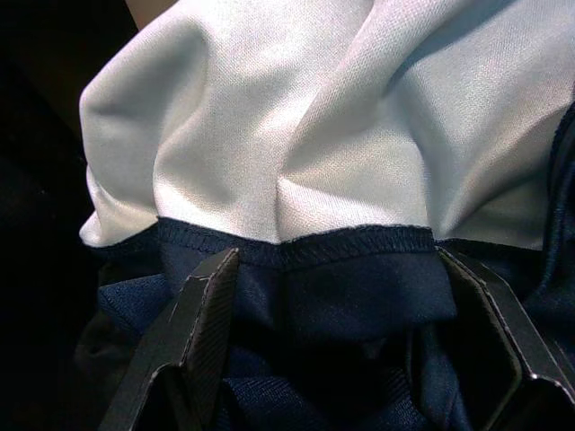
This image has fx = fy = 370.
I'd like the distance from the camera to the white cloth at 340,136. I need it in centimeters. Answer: 9.4 cm.
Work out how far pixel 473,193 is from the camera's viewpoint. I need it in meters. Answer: 0.098 m.
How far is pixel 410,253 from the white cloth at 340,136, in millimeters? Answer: 34 mm.
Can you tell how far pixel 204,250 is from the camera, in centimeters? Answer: 11.3 cm.
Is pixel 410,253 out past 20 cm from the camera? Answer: Nope.
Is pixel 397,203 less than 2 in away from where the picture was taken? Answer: Nope.
